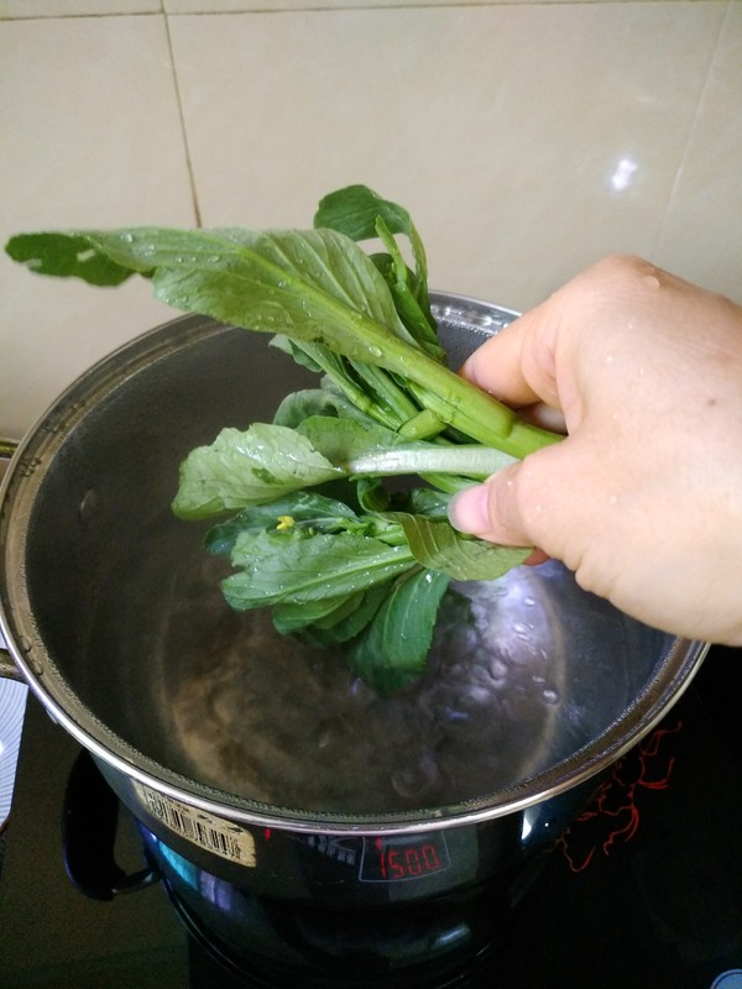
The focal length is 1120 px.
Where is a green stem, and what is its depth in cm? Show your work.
Location: (430, 461)
Edge pixels: (338, 465), (516, 459)
Size in the image = sqrt((516 - 338)**2 + (465 - 459)**2) = 178 px
Actual size ~ 5.2 cm
Depth = focal length * actual size / size in the image = 1120 * 5.2 / 178 = 32.7 cm
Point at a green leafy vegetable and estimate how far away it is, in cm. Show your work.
Location: (329, 427)
Edge pixels: (233, 230), (422, 668)
Size in the image = sqrt((422 - 233)**2 + (668 - 230)**2) = 477 px
Actual size ~ 14.2 cm
Depth = focal length * actual size / size in the image = 1120 * 14.2 / 477 = 33.3 cm
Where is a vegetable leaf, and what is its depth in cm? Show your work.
Location: (309, 566)
Edge pixels: (223, 584), (413, 559)
Size in the image = sqrt((413 - 223)**2 + (584 - 559)**2) = 192 px
Actual size ~ 6.0 cm
Depth = focal length * actual size / size in the image = 1120 * 6.0 / 192 = 35.0 cm
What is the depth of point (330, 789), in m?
0.38
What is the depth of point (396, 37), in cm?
38.1
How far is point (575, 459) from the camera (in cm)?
27.4
